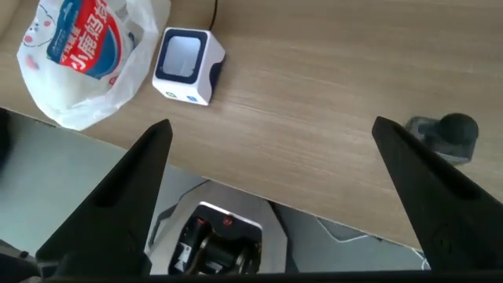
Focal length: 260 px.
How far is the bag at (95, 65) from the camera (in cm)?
46.6
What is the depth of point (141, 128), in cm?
46.4
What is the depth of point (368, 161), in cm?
35.0
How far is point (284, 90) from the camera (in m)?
0.412
